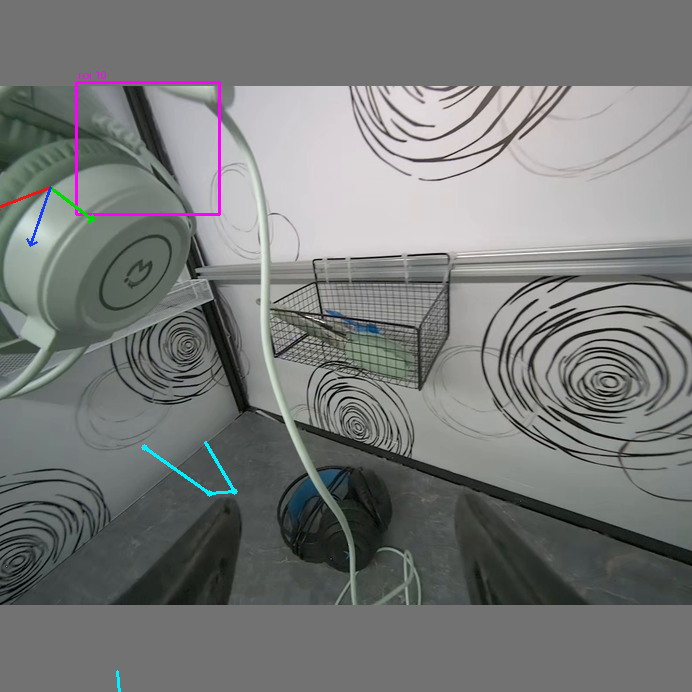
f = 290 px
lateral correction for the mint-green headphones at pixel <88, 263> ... 13 cm to the left
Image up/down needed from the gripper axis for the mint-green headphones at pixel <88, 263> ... up
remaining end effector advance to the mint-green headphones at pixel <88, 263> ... 8 cm
